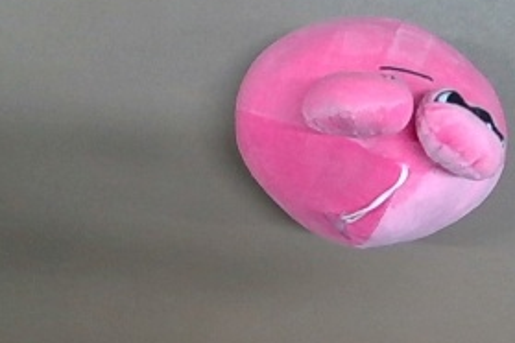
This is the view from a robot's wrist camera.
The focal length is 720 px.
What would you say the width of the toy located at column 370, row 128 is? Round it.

17 centimetres

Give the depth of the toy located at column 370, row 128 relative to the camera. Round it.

38 centimetres

